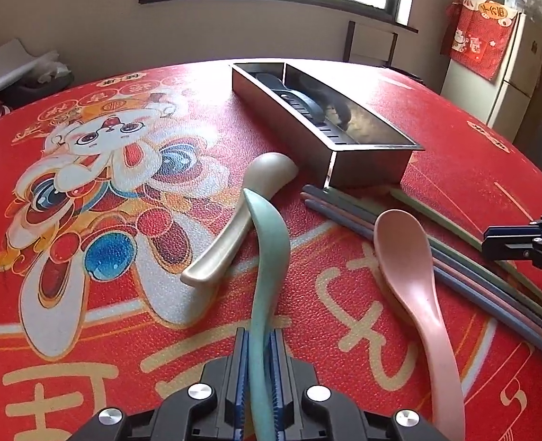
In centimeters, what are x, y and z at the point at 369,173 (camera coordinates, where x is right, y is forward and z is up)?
(7.8, 22.1, 3.9)

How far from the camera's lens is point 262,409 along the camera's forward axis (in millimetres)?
92

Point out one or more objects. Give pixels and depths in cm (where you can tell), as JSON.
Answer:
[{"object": "pink spoon", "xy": [415, 288], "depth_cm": 14.3}, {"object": "beige spoon", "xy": [241, 227], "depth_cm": 16.5}, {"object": "teal spoon", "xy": [266, 269], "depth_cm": 12.8}, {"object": "fridge", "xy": [518, 61]}, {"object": "steel utensil tray", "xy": [326, 122], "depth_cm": 32.6}]

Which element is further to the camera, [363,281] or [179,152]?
[179,152]

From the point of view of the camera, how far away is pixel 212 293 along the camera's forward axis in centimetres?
14.4

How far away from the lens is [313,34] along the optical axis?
4.171ft

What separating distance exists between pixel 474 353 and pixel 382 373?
66 mm

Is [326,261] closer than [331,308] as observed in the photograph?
No

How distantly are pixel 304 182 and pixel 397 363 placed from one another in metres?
0.148

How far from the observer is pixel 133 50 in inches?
39.04

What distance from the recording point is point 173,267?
15.5 centimetres

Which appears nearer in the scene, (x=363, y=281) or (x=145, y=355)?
(x=145, y=355)

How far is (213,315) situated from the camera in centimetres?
13.5

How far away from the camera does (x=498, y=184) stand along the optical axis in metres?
0.291

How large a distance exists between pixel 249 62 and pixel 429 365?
41.8cm

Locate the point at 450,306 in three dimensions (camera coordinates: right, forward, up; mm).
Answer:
(113, 151, -49)

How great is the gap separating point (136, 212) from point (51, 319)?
9.2 centimetres

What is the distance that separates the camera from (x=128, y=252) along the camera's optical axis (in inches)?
6.26
